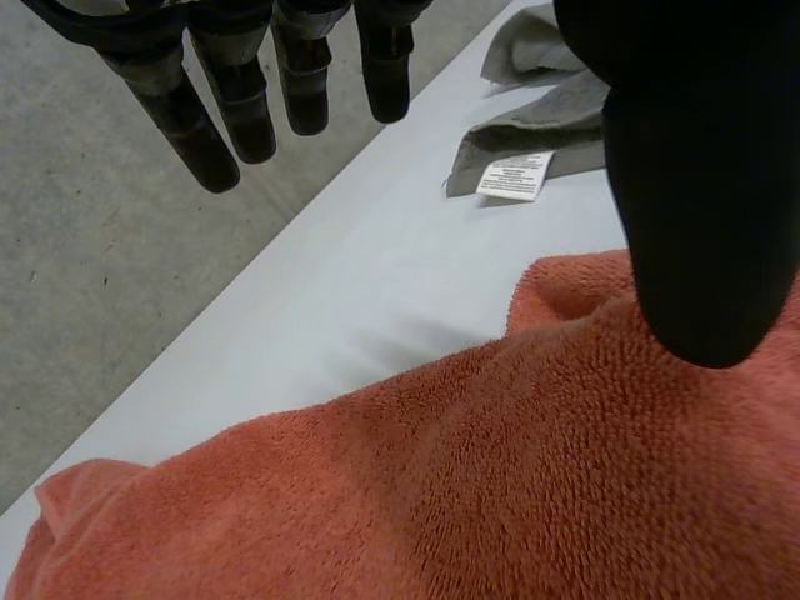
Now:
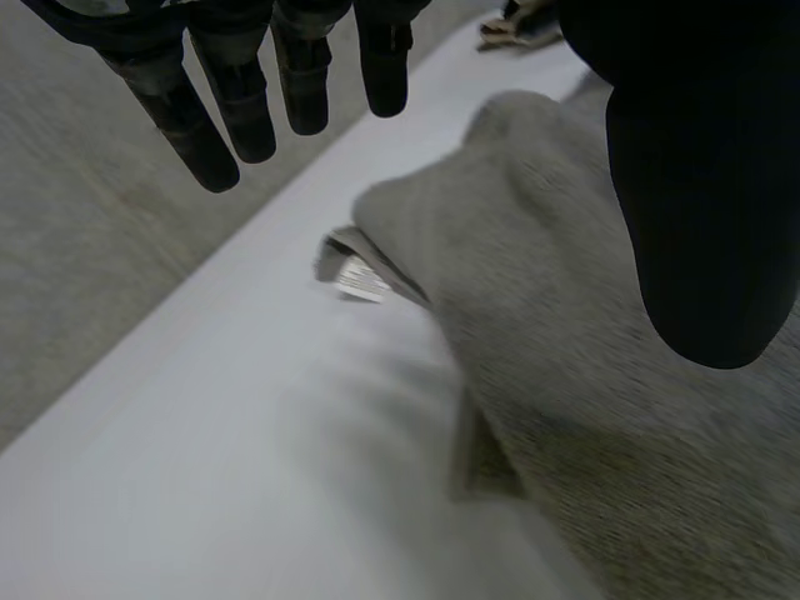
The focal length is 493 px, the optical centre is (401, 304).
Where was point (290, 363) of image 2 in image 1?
[436, 268]
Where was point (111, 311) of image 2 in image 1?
[228, 248]
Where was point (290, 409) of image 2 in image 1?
[448, 305]
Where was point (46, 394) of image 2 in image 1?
[174, 325]
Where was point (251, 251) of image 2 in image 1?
[361, 185]
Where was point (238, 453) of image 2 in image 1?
[397, 348]
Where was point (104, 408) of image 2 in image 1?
[235, 331]
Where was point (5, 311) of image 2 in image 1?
[139, 245]
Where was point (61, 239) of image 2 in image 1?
[184, 176]
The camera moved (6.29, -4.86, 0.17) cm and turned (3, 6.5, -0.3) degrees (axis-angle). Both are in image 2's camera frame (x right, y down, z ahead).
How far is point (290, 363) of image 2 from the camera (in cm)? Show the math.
Same point in image 1: (436, 268)
Lens distortion: small
Corrected for the turn = (436, 268) rotated by (-3, -6.5, 0.3) degrees = (380, 294)
Parallax in x = 380 − 290 = 90 px
Pixels from centre = 380 − 401 = -21 px
Depth = (focal length × move right − pixels from centre × move ahead) ÷ parallax = (493 × 6.29 − (-21) × 0.17) ÷ 90 = (3100.97 − (-3.57)) ÷ 90 = 3104.54 ÷ 90 = 34.5 cm
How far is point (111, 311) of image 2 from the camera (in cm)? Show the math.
Same point in image 1: (228, 248)
Lens distortion: small
Corrected for the turn = (228, 248) rotated by (-3, -6.5, 0.3) degrees = (164, 271)
Parallax in x = 164 − 111 = 53 px
Pixels from centre = 164 − 401 = -237 px
Depth = (focal length × move right − pixels from centre × move ahead) ÷ parallax = (493 × 6.29 − (-237) × 0.17) ÷ 53 = (3100.97 − (-40.29)) ÷ 53 = 3141.26 ÷ 53 = 59.3 cm
